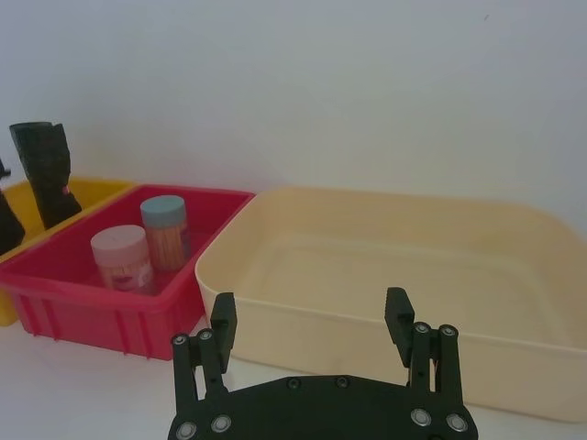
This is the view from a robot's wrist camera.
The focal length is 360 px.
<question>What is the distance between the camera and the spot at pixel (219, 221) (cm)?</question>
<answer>The depth is 50.3 cm.</answer>
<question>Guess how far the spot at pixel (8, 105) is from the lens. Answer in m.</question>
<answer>Roughly 0.540 m from the viewpoint.</answer>
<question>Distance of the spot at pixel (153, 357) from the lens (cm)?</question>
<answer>Close to 32.0 cm.</answer>
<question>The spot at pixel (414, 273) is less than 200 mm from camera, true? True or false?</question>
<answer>False.</answer>
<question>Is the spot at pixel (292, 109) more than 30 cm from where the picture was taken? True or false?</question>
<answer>True.</answer>
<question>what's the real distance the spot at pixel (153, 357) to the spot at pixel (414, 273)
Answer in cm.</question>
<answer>About 30.1 cm apart.</answer>
